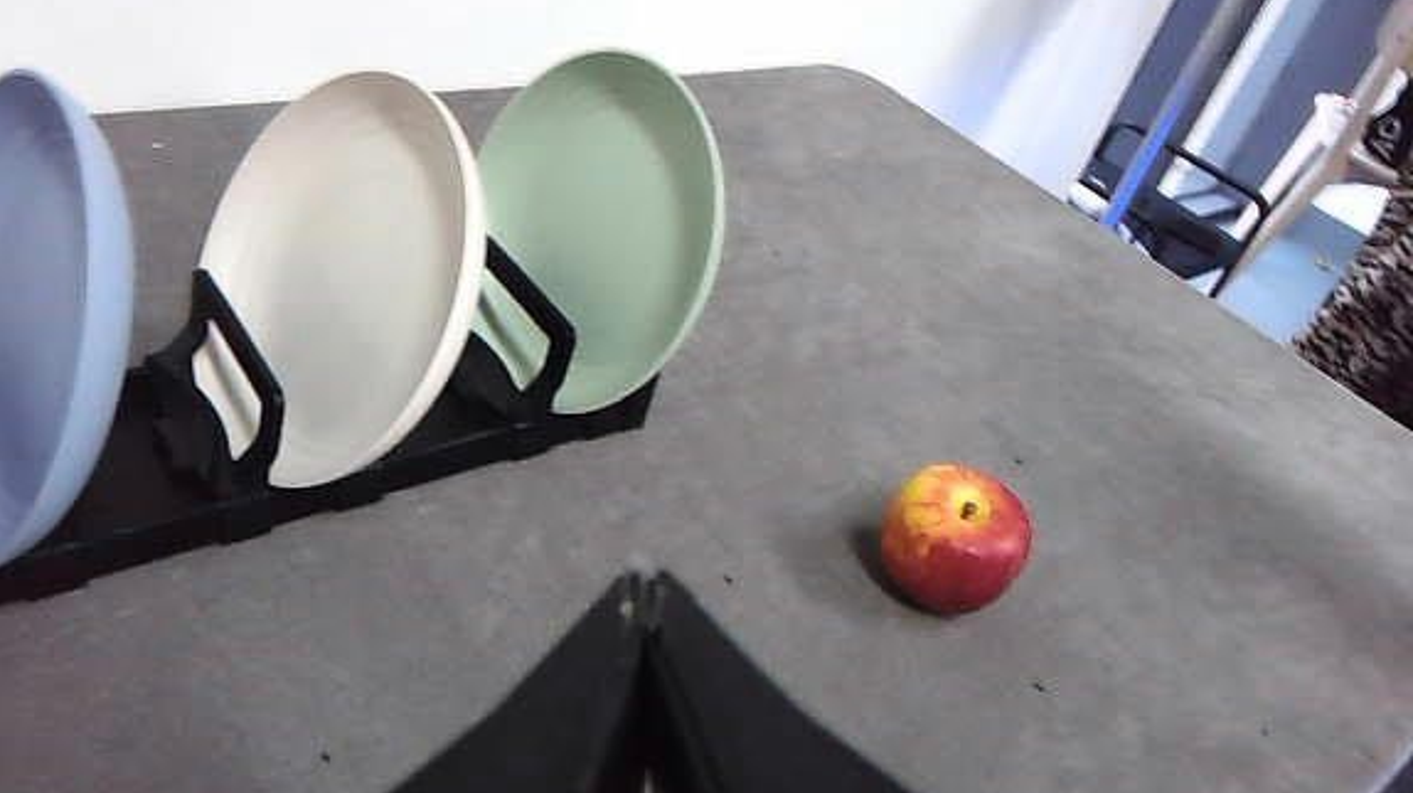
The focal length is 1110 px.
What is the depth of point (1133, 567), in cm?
66.1
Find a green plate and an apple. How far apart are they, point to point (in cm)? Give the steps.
Green plate: at (601, 171), depth ≈ 62.9 cm
Apple: at (956, 528), depth ≈ 55.5 cm
Difference in the image plane ≈ 26.2 cm
Depth difference = 62.9 − 55.5 = 7.4 cm
Straight-line distance = √(difference in the image plane² + depth difference²) = √(26.2² + 7.4²) = 27.2 cm
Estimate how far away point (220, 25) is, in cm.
79.0
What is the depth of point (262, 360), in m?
0.505
